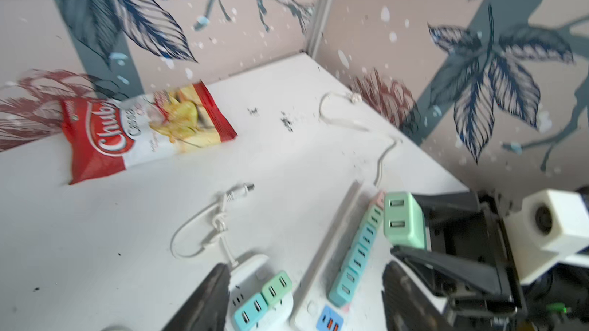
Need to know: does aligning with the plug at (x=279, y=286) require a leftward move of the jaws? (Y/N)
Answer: Y
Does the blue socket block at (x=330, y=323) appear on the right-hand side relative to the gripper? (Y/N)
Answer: Y
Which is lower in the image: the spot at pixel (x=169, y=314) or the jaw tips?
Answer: In the image, the spot at pixel (x=169, y=314) appears lower than the jaw tips.
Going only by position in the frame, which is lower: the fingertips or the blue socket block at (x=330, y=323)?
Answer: The blue socket block at (x=330, y=323) is lower in the frame.
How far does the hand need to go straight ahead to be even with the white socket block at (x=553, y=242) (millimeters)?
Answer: Close to 55 mm.
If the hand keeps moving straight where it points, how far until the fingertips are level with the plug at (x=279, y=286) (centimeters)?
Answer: Approximately 15.3 cm.
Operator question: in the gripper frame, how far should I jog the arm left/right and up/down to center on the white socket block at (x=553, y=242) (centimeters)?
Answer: Go 17.1 cm right and 5.0 cm down.
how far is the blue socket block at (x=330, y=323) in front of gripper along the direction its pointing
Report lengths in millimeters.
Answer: 147 mm more.
